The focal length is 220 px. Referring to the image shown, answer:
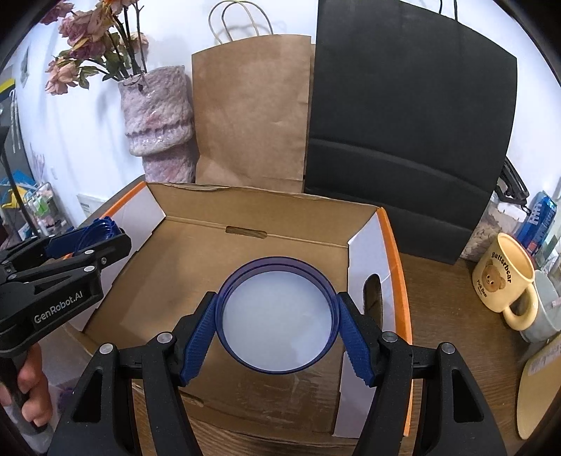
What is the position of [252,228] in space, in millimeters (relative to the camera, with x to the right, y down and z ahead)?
(-33, -13, 284)

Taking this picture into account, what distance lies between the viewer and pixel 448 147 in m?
0.166

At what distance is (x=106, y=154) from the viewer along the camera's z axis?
497 mm

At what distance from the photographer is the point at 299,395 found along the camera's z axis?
0.141 m

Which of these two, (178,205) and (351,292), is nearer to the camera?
(351,292)

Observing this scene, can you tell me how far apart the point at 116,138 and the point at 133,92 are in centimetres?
33.6

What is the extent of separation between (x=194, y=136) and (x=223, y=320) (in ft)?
1.191

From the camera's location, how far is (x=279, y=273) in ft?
0.401

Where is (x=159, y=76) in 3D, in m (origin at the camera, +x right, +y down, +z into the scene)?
(-0.180, -0.245, 0.220)

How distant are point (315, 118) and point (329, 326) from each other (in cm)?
20.5

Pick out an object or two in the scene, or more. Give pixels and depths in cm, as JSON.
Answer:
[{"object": "open cardboard box", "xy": [196, 280], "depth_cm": 22.8}, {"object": "round lid", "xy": [276, 315], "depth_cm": 10.7}]

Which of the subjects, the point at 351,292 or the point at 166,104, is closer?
the point at 351,292

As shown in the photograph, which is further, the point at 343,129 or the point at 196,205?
the point at 196,205

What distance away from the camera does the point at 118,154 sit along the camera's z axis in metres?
0.476

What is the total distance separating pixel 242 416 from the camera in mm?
126

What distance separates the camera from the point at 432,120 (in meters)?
0.158

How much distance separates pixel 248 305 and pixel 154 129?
318mm

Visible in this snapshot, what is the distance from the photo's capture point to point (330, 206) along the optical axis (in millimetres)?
235
